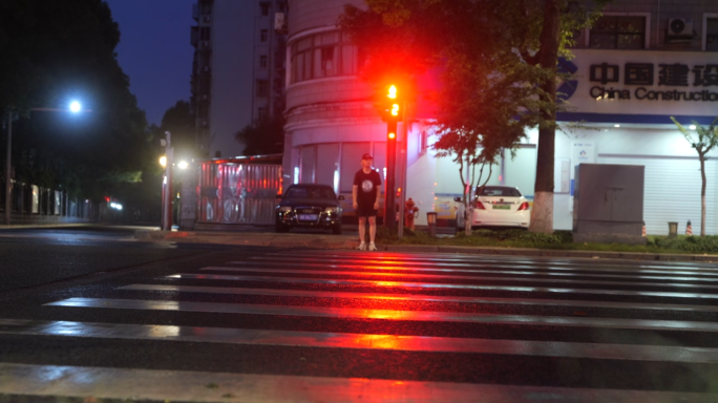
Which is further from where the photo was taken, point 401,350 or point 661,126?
point 661,126

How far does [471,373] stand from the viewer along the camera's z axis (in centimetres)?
428

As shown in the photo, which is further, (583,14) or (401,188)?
(583,14)

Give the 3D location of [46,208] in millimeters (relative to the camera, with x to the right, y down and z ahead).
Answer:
(-18866, 412, 42500)

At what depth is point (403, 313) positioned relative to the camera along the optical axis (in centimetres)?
620

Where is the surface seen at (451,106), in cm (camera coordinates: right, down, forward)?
(247, -253, 1873)

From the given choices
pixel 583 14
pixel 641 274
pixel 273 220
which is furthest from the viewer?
pixel 273 220

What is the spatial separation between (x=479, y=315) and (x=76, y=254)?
7.34 m

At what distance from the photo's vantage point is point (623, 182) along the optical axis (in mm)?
17875

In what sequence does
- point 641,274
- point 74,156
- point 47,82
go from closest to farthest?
point 641,274 → point 47,82 → point 74,156

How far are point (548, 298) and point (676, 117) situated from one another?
22584 millimetres

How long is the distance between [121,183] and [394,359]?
6599 cm

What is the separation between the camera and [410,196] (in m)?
28.4

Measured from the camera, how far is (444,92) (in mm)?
19016

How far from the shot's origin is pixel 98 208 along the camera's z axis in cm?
5747

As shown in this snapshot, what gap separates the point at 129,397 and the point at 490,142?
15738 millimetres

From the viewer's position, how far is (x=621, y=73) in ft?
90.7

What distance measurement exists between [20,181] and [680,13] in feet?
111

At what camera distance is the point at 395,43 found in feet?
65.8

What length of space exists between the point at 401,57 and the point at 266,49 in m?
48.4

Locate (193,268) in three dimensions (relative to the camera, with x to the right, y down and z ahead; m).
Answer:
(-2.26, 0.91, 9.62)

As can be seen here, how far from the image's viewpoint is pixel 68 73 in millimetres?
38062

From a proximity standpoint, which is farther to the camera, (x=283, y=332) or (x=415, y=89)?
(x=415, y=89)
